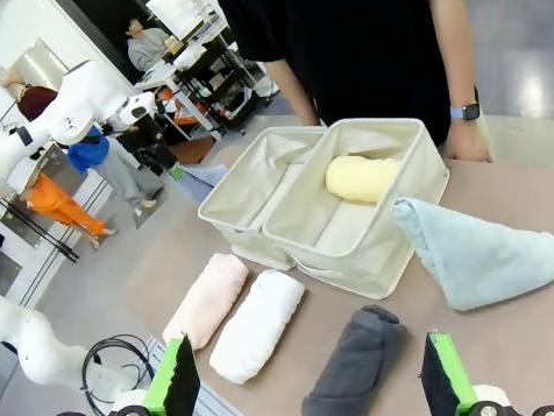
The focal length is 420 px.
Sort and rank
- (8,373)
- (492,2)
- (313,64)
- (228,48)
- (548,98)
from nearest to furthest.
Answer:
1. (313,64)
2. (548,98)
3. (492,2)
4. (228,48)
5. (8,373)

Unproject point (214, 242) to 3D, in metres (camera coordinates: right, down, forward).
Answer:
(-0.156, 0.086, 1.050)

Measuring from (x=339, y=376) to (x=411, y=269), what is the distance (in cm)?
22.6

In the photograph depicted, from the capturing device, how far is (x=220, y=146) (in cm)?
345.3

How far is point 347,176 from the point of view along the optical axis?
77.9cm

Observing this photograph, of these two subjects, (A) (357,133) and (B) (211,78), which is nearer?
(A) (357,133)

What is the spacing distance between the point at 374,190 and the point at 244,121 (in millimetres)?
2864

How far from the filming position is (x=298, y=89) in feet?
3.142

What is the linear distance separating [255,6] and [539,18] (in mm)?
2410

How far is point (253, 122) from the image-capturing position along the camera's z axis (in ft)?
11.177

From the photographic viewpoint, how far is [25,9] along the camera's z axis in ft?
11.069

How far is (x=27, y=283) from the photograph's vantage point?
3875 mm

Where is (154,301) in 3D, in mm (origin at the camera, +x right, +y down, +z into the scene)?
(-322, 239, 1058)

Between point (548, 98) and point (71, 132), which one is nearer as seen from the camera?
point (71, 132)

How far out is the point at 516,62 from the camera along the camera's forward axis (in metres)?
2.081

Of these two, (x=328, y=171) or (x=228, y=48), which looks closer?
(x=328, y=171)

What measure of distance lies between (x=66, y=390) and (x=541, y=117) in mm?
3511

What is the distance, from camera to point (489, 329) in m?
0.527

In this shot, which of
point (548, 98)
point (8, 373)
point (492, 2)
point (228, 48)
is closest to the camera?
point (548, 98)

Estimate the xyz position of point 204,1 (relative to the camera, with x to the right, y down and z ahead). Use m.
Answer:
(-0.626, -1.697, 3.201)

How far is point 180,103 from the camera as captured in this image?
333.9 centimetres

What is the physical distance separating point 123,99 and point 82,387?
69.8 cm

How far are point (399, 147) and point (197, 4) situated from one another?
3006 mm
